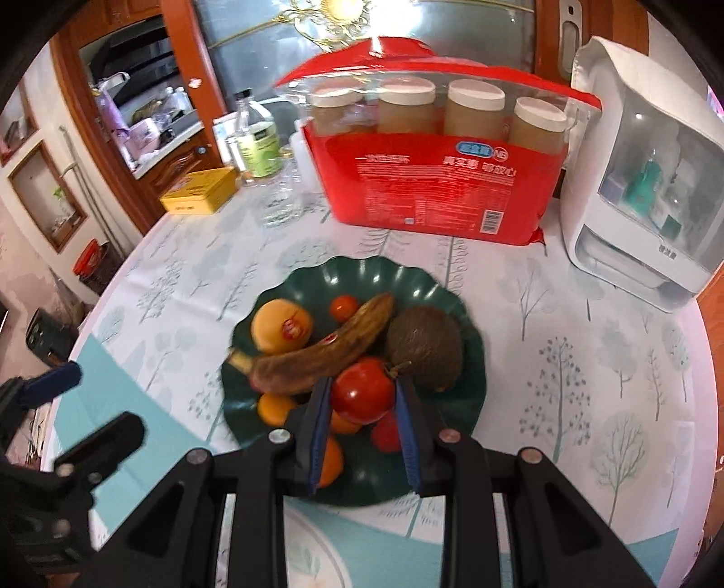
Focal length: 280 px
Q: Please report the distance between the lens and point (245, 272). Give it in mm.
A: 346 millimeters.
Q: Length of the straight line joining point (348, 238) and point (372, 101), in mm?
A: 181 millimeters.
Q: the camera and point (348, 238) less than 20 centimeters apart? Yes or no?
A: No.
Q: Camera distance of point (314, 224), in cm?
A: 38.2 centimeters.
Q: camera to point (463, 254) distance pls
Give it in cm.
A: 31.7 centimeters.
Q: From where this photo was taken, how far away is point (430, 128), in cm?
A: 21.6 centimeters.
